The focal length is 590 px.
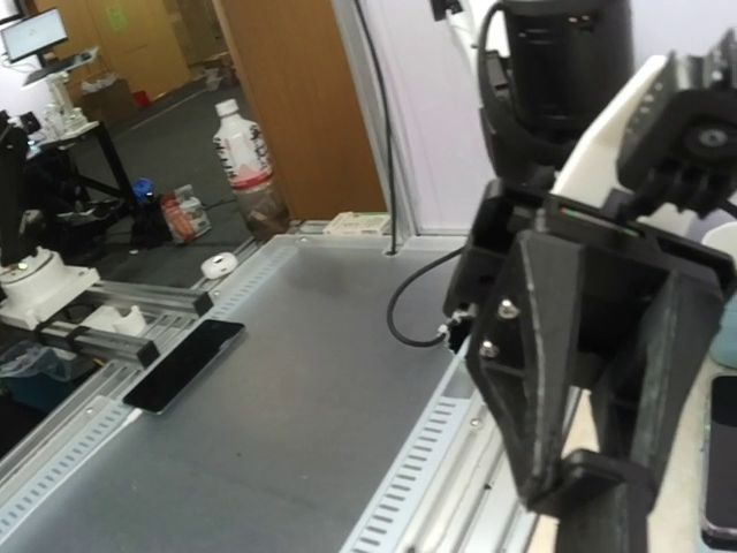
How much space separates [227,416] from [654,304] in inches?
19.22

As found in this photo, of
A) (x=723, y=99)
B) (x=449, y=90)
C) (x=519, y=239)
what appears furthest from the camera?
(x=449, y=90)

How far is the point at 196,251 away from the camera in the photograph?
120.42 inches

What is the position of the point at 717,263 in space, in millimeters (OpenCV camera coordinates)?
(129, -5, 193)

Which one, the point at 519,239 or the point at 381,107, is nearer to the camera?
the point at 519,239

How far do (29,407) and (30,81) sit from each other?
9.092 feet

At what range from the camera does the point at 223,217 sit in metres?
3.373

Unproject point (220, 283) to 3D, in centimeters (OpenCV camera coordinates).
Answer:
(-21.2, 1.1, 86.1)

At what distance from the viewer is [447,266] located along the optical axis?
2.413 feet

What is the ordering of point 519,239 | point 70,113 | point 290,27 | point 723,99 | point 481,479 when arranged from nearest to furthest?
point 723,99 < point 519,239 < point 481,479 < point 290,27 < point 70,113

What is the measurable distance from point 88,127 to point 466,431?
295.5 cm

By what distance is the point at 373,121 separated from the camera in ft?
2.470

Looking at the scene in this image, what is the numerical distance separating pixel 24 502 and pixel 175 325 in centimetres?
31.2

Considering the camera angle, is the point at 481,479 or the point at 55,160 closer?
the point at 481,479

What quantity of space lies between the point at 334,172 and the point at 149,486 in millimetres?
1202

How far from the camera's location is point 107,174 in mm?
3921

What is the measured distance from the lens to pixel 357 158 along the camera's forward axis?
1.559 metres

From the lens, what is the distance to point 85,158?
3.901 metres

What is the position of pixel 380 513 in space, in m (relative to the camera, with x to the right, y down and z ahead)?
(0.014, 0.185, 0.442)

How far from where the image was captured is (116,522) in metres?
0.495

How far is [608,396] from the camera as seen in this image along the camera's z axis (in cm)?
20.1

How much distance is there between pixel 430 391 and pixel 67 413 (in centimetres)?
44.7

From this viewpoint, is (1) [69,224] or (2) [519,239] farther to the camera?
(1) [69,224]
